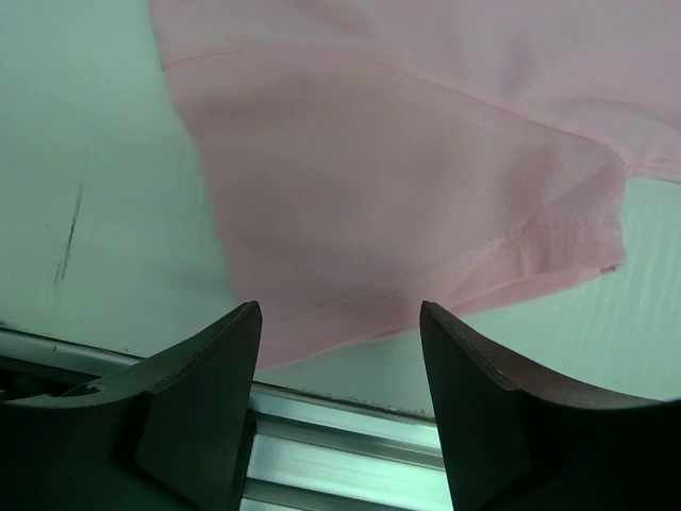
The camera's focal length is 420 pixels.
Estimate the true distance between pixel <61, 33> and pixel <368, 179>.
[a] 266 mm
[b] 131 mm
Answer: [b]
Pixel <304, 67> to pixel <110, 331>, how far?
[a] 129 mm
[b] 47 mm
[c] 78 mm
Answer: [a]
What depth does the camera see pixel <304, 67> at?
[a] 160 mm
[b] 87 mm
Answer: [a]
